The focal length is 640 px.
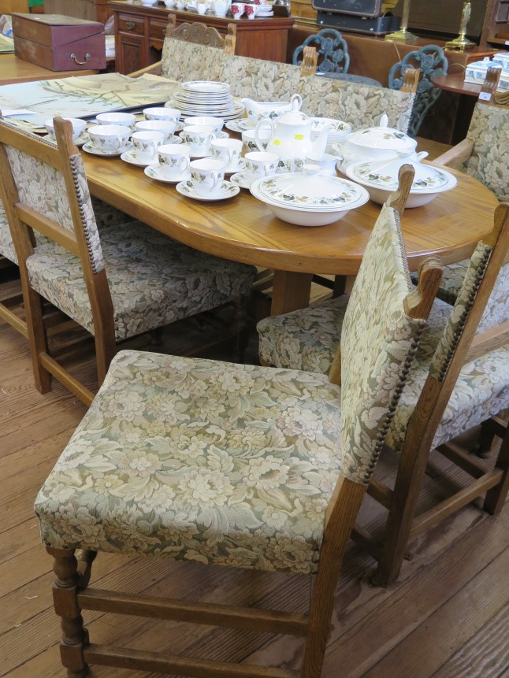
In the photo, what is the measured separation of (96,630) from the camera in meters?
1.34

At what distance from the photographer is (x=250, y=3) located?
162 inches

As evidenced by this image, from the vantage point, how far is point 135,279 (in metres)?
1.71

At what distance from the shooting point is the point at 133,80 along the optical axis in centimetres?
266

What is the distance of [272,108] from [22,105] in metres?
0.86

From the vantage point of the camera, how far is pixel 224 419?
3.94 feet

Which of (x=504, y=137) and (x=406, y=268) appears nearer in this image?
(x=406, y=268)

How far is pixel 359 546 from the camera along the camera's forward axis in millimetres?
1517

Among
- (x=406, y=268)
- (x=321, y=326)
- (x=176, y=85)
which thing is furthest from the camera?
(x=176, y=85)

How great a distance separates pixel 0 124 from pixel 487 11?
146 inches

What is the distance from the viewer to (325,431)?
1189mm

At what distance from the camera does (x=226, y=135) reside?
6.32 ft

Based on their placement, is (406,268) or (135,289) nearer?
(406,268)

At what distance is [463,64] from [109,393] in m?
3.29

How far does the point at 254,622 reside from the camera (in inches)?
43.1

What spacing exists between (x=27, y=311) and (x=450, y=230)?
121 cm

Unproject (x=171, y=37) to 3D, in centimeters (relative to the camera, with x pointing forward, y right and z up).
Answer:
(296, -39, 142)

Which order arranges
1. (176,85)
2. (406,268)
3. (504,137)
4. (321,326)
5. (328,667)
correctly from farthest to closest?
(176,85) → (504,137) → (321,326) → (328,667) → (406,268)

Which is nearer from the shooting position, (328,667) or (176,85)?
(328,667)

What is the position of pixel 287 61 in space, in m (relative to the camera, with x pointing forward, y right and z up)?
(4.38, 0.23, 1.92)

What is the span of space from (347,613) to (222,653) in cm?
29

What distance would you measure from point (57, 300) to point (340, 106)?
124 centimetres

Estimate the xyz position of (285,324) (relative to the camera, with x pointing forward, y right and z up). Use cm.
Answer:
(159, 8, 4)
